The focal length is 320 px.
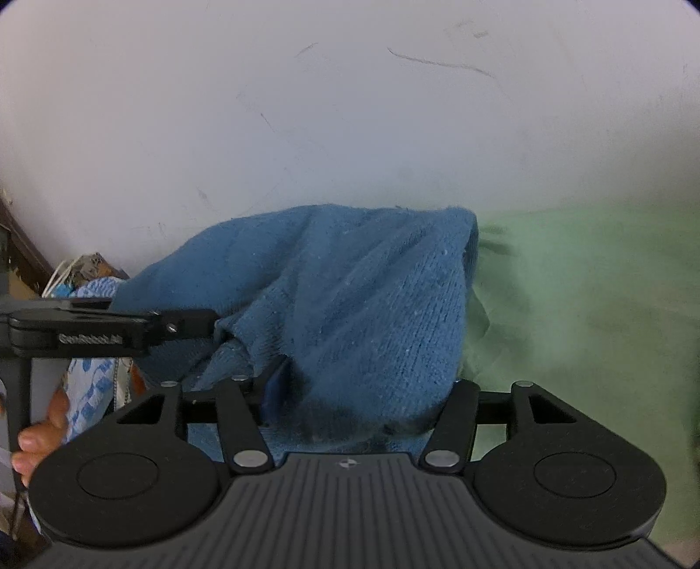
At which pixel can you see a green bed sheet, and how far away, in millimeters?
(591, 298), 162 millimeters

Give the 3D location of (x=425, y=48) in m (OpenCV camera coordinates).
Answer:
(0.052, -0.163, 0.174)

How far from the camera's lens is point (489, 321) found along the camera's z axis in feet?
0.617

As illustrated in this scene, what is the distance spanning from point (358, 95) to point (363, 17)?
0.213 ft

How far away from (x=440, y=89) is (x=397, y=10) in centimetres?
6.6

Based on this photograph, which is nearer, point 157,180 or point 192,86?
point 192,86

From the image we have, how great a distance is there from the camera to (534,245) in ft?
0.675

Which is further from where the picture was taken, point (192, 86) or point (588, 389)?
point (192, 86)

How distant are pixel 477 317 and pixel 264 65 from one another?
0.835 ft

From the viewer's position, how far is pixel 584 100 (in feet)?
0.494

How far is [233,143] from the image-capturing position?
29.8cm

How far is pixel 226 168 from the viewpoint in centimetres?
32.9

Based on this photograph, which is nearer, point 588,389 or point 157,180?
point 588,389

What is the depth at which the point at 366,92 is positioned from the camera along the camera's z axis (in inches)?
8.52

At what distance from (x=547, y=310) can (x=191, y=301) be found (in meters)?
0.217

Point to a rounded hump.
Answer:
(394, 285)

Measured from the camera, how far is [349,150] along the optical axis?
26.3 centimetres

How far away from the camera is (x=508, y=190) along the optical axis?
232mm

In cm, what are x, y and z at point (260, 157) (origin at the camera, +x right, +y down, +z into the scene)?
(-8.8, -13.2, 30.2)
